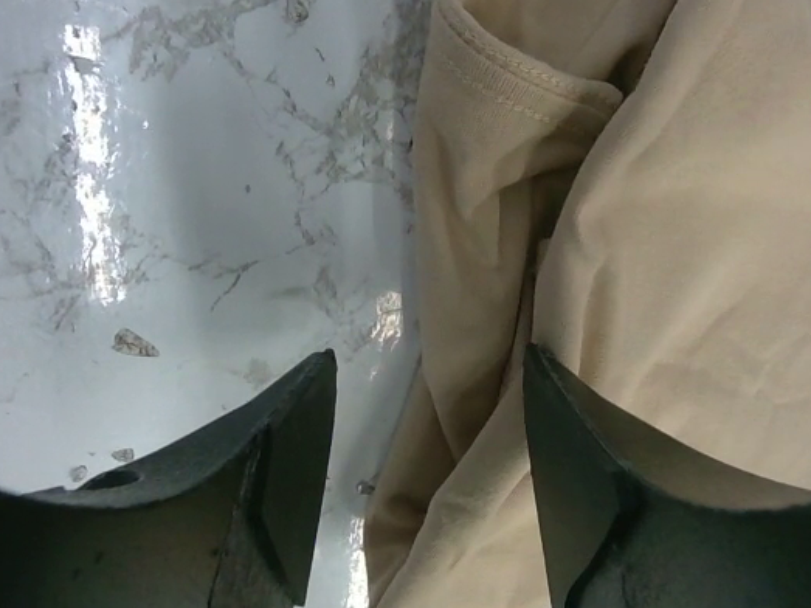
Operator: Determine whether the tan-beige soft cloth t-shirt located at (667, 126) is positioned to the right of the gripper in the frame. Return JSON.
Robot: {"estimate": true}
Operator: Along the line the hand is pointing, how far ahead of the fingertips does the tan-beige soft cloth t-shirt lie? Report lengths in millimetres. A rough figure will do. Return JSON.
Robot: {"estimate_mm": 34}
